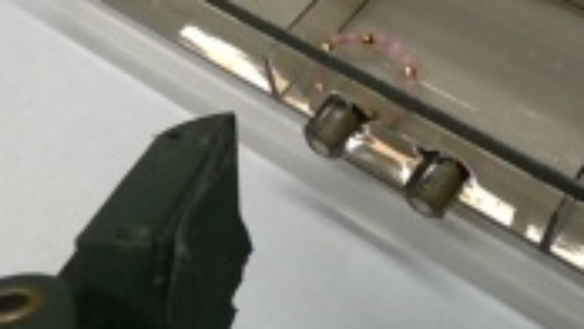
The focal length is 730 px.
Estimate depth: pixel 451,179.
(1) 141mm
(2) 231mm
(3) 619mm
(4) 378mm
1
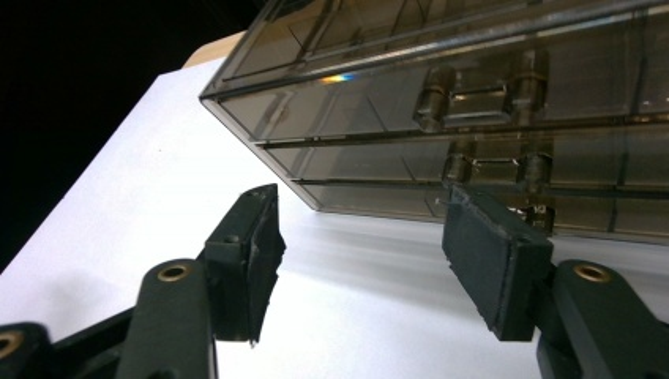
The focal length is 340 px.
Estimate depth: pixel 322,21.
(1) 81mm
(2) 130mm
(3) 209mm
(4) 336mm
3
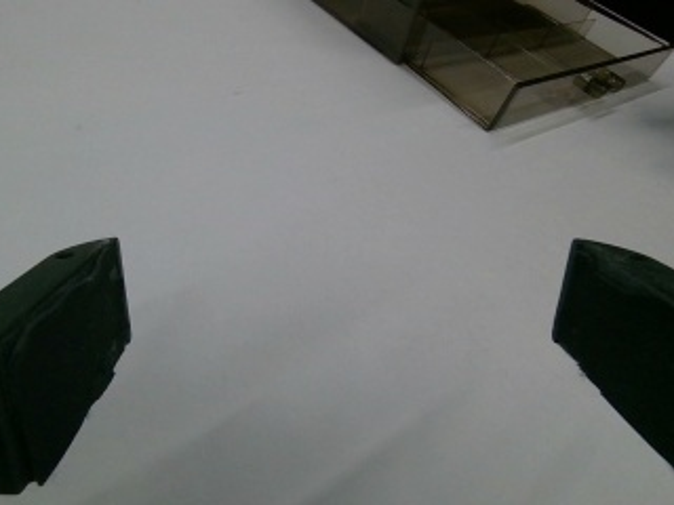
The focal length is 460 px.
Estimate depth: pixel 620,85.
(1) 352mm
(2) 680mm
1
